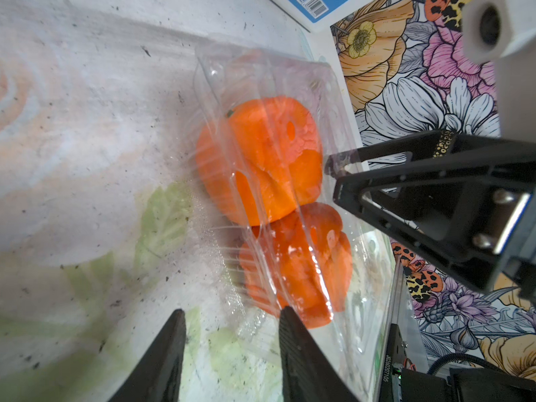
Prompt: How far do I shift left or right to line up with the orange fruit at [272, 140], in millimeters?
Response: About 21 millimeters right, I think.

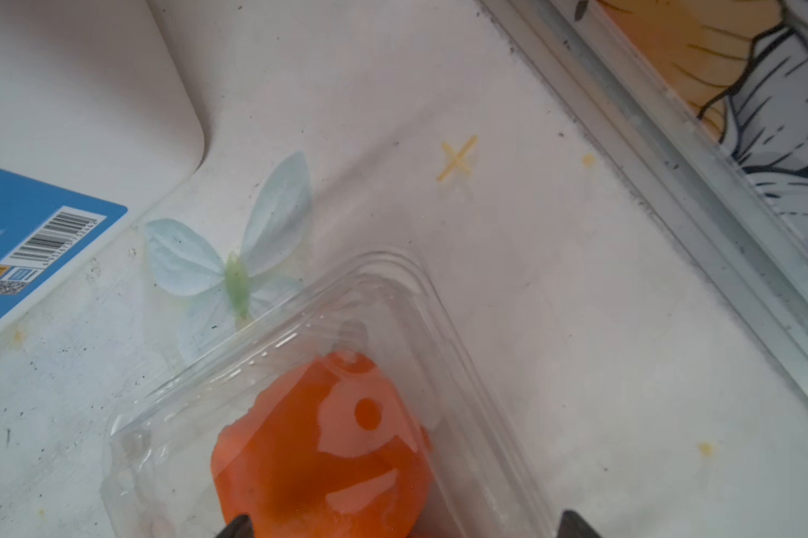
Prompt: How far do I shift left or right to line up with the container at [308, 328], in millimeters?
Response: About 51 millimeters left, I think.

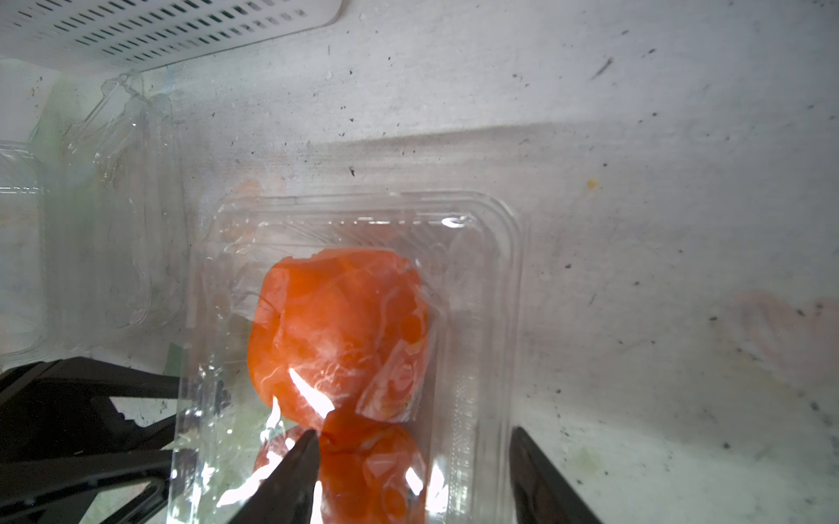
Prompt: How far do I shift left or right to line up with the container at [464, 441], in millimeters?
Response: About 26 millimeters right, I think.

